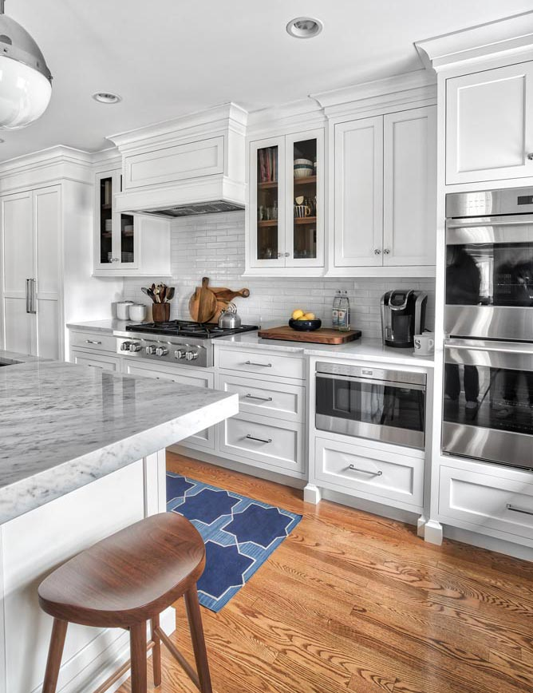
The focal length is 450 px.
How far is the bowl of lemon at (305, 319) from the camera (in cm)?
312.5
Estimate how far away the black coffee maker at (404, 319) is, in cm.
273.6
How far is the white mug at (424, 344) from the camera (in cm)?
251.2
